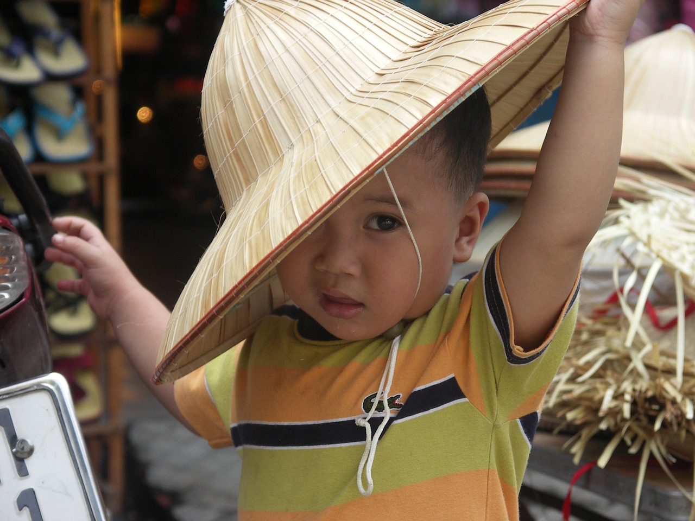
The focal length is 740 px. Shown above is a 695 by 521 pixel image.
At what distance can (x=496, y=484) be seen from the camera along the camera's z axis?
997 millimetres

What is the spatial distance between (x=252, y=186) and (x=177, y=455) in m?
2.58

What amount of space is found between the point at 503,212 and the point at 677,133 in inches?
20.9

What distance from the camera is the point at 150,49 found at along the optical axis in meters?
9.62

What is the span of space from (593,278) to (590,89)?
1.14 metres

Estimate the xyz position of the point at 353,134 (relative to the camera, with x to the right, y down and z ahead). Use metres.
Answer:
(0.01, -0.14, 0.81)

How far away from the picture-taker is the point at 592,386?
1.55 metres

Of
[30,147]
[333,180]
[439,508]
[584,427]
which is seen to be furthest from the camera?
[30,147]

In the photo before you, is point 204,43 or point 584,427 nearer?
point 584,427

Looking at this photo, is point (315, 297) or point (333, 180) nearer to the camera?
point (333, 180)

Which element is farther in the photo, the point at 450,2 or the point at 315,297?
the point at 450,2

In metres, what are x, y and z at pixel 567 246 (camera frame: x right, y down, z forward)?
(0.27, -0.02, 0.90)

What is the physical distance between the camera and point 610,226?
1.81m

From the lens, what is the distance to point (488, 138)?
44.0 inches

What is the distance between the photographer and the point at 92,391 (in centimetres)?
262

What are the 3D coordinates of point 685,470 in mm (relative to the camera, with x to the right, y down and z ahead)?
(690, 429, 1514)

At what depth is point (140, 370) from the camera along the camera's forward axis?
4.38ft

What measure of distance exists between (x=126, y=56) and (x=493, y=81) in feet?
35.7

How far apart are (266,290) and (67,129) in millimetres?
1490

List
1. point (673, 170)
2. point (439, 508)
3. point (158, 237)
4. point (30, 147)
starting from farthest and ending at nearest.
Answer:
point (158, 237) → point (30, 147) → point (673, 170) → point (439, 508)

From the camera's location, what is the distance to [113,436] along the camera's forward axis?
263 centimetres

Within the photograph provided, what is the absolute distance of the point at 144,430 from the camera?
3498mm

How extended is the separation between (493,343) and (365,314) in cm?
17
